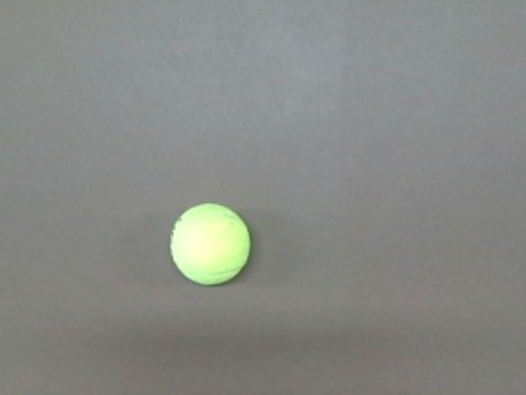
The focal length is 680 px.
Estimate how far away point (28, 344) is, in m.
0.621
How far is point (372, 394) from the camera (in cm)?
61.4
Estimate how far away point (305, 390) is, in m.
0.617
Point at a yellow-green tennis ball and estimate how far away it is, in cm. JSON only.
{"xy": [209, 234], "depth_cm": 54.9}
